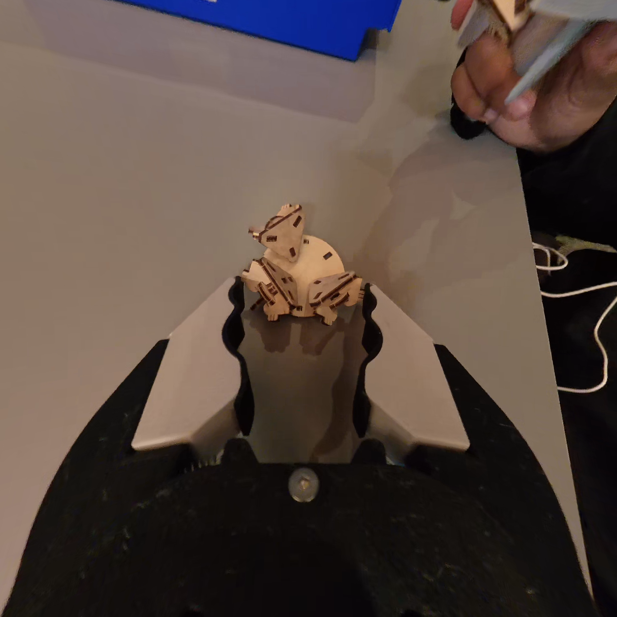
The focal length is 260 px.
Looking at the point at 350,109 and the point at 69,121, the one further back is the point at 350,109.
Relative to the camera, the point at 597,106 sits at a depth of 161 millimeters.
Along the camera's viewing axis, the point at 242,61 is 201 millimeters out.
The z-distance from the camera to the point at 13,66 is 168 millimeters.
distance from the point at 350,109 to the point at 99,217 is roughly 195 millimeters
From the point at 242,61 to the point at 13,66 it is 148 millimeters.
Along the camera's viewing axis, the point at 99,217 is 152 millimeters out.
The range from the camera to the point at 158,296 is 146 millimeters.
